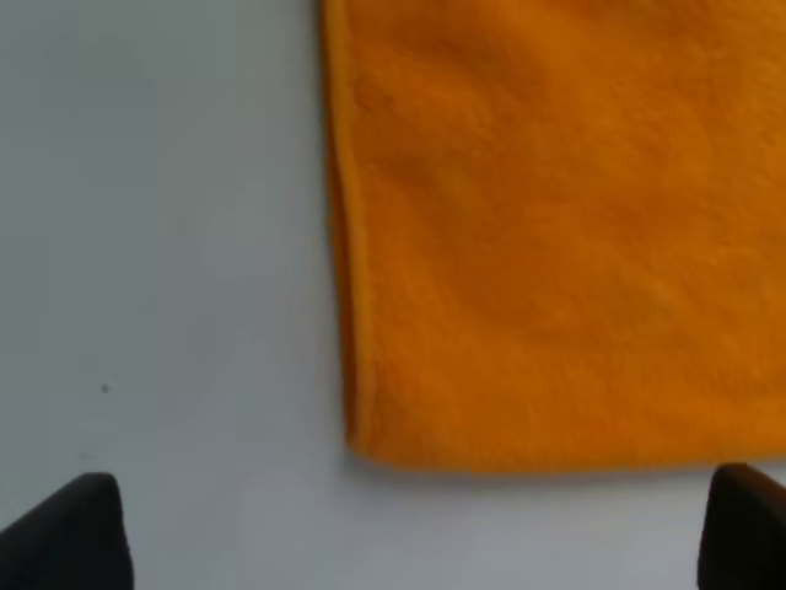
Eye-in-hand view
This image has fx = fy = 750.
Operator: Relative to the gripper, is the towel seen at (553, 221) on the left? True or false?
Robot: False
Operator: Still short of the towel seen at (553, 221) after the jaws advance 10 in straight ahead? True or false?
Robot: False
